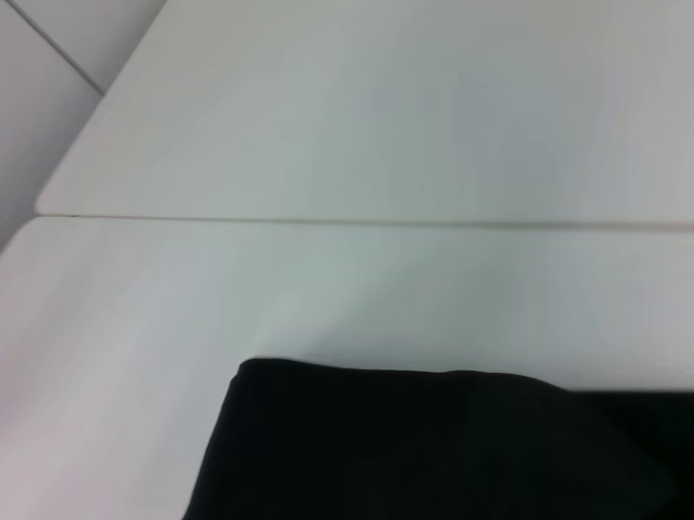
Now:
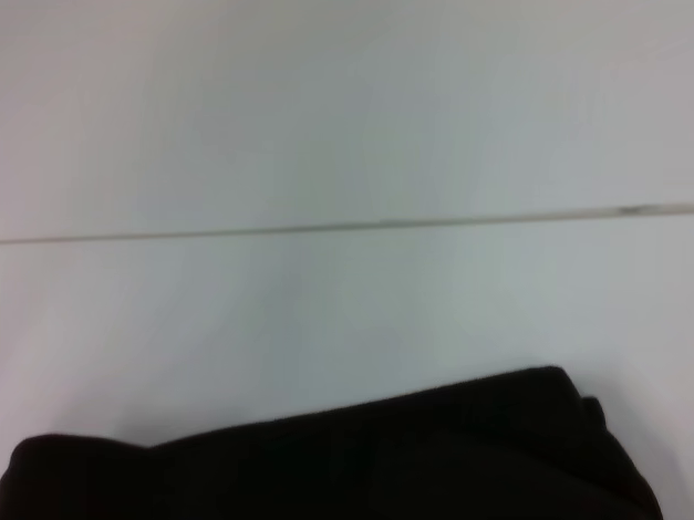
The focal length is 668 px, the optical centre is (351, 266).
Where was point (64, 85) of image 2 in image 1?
[280, 75]
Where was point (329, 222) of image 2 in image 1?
[544, 217]
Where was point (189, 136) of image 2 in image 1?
[401, 127]
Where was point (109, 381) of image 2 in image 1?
[340, 349]
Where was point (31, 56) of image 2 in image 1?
[247, 46]
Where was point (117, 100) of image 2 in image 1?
[331, 90]
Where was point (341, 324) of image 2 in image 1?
[559, 316]
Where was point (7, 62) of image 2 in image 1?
[225, 51]
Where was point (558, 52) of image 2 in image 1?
out of view
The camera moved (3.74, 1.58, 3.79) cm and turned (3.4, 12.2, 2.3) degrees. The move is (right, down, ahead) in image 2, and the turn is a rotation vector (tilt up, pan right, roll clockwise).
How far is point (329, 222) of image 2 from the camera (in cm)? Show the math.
In image 1: (544, 217)
Lens distortion: small
With the camera's turn undone = (544, 217) rotated by (-3.4, -12.2, -2.3) degrees = (395, 253)
Disparity in x = 395 − 329 = 66 px
Pixels from centre = 395 − 351 = 44 px
Depth = (focal length × move right − pixels from centre × move ahead) / disparity = (668 × 3.74 − 44 × 3.79) / 66 = (2498.32 − 166.76) / 66 = 2331.56 / 66 = 35.3 cm
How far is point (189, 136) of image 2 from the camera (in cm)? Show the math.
In image 1: (401, 127)
Lens distortion: small
With the camera's turn undone = (401, 127) rotated by (-3.4, -12.2, -2.3) degrees = (253, 168)
Disparity in x = 253 − 189 = 64 px
Pixels from centre = 253 − 351 = -98 px
Depth = (focal length × move right − pixels from centre × move ahead) / disparity = (668 × 3.74 − (-98) × 3.79) / 64 = (2498.32 − (-371.42)) / 64 = 2869.74 / 64 = 44.8 cm
